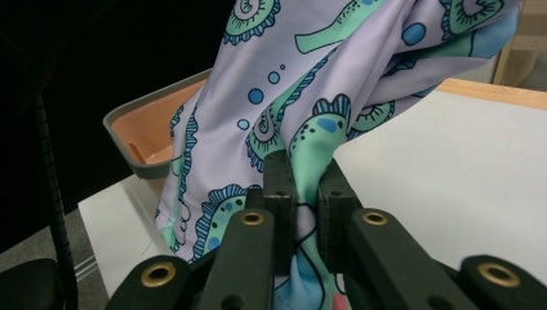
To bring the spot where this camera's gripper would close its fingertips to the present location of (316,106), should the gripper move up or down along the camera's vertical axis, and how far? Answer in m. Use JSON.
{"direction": "up", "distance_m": 0.021}

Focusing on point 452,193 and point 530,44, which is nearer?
point 452,193

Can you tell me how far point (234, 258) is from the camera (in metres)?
0.06

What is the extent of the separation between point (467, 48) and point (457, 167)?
251 millimetres

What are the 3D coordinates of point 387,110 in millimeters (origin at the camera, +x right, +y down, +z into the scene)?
(44, -17, 108)

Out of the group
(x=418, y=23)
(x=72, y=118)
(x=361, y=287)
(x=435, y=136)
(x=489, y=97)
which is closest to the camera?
(x=361, y=287)

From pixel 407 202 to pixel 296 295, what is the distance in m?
0.23

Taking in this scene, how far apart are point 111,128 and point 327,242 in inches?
13.36

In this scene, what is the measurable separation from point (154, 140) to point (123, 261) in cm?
18.8

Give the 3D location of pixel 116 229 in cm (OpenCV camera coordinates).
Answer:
(-17.9, 8.6, 32.0)

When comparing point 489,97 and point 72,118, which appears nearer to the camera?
point 489,97

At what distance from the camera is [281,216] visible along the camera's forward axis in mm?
76

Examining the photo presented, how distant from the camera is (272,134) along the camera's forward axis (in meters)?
0.11

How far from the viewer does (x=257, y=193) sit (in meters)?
0.09

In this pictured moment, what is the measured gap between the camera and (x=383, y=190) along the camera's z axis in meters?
0.29

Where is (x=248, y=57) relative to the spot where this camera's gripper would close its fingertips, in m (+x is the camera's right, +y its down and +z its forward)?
(-0.021, -0.054, 0.024)

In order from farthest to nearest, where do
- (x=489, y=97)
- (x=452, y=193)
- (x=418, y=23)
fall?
(x=489, y=97) → (x=452, y=193) → (x=418, y=23)

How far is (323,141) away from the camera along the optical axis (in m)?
0.09

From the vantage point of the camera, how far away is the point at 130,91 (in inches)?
43.70

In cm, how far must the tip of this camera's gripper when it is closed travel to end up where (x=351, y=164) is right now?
23.8

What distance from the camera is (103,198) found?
1.220 feet

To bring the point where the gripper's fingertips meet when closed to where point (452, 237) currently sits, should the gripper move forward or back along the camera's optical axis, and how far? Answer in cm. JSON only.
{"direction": "forward", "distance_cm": 12.2}

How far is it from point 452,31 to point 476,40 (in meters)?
0.01

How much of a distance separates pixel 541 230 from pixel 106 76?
121.8cm

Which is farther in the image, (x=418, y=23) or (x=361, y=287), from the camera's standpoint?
(x=418, y=23)

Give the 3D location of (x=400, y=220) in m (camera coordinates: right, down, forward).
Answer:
(0.117, 0.060, 0.257)

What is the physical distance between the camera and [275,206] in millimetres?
76
